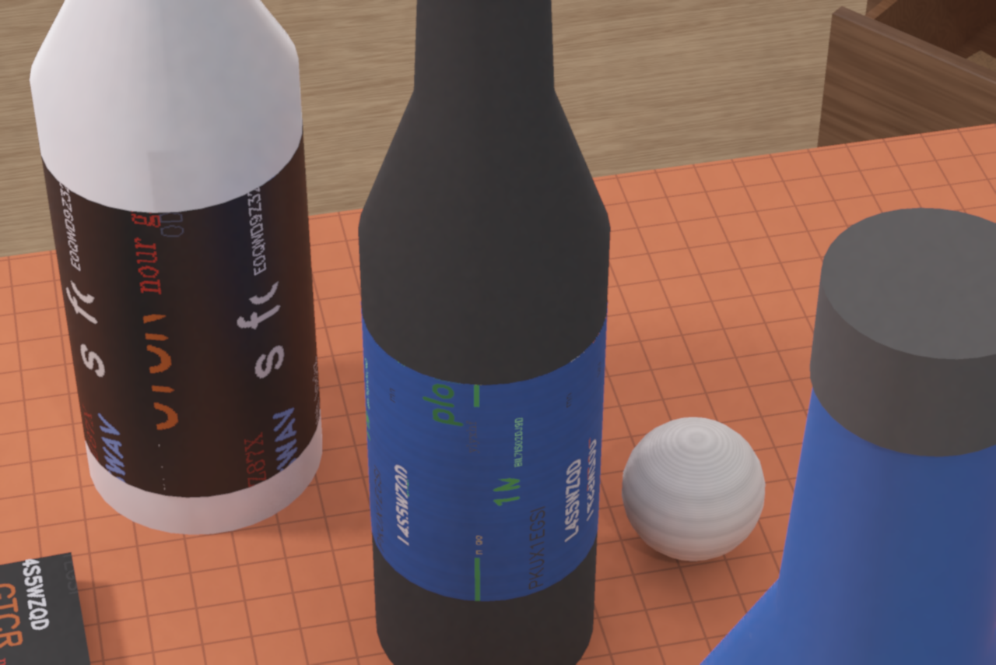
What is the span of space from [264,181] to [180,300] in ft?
0.130

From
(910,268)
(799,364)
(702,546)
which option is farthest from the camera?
(799,364)

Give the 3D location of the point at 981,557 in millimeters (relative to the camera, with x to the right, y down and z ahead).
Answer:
(66, 31, 332)

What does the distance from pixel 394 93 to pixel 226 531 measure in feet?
4.782

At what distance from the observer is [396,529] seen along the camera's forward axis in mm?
619

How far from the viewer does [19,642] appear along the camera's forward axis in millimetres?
648

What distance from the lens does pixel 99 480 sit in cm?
70.1

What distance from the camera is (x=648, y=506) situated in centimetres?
66.6

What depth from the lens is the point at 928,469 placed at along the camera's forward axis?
0.318m

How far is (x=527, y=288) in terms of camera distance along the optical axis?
0.557m

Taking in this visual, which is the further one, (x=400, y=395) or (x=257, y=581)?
(x=257, y=581)

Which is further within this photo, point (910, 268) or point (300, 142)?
point (300, 142)

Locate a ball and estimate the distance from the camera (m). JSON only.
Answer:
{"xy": [693, 489], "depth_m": 0.661}

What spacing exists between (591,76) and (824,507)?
72.19 inches

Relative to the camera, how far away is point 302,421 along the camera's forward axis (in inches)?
27.21

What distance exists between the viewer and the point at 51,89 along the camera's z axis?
0.612m

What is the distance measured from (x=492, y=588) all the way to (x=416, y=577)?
2.0 cm

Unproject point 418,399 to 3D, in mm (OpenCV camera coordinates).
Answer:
(-19, 16, 582)
